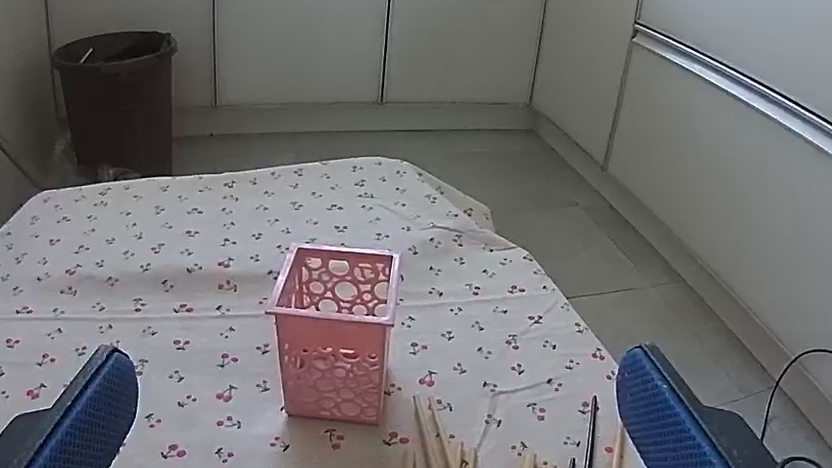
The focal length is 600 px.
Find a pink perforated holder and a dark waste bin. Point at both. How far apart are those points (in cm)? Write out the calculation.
Pink perforated holder: at (334, 365), depth ≈ 37.0 cm
Dark waste bin: at (116, 78), depth ≈ 100.8 cm
Gap in the image plane ≈ 55.5 cm
Depth gap = 100.8 − 37.0 = 63.8 cm
Distance = √(gap in the image plane² + depth gap²) = √(55.5² + 63.8²) = 84.6 cm
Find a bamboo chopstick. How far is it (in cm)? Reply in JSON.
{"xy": [409, 460], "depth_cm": 36.5}
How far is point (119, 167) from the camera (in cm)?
109.4
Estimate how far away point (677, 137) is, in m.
0.97
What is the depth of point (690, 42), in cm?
91.2
